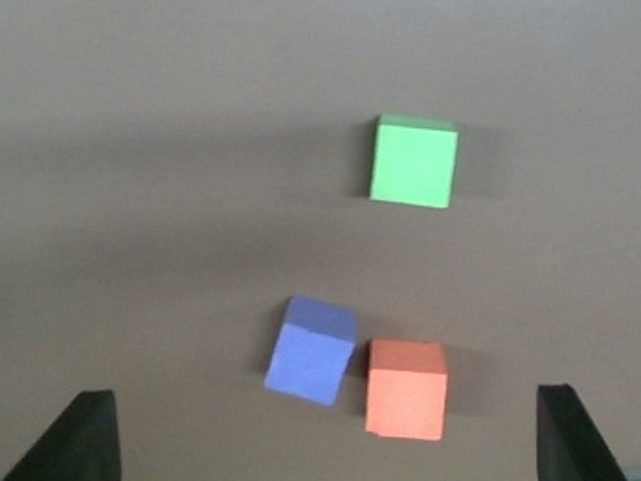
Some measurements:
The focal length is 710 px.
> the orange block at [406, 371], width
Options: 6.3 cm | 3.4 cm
6.3 cm
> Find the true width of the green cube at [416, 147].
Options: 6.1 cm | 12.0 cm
6.1 cm
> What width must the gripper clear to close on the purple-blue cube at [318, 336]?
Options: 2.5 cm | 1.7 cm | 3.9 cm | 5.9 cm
5.9 cm
